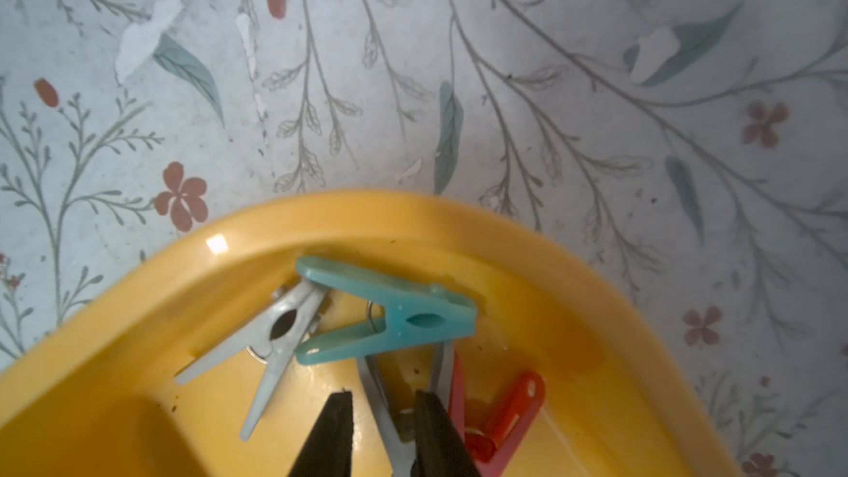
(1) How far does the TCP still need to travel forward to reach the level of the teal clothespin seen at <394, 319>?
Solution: 1.2 cm
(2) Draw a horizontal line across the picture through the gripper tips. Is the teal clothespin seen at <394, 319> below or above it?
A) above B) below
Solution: A) above
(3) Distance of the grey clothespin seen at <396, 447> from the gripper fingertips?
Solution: 1.5 cm
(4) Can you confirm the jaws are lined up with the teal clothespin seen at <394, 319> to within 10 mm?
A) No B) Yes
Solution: A) No
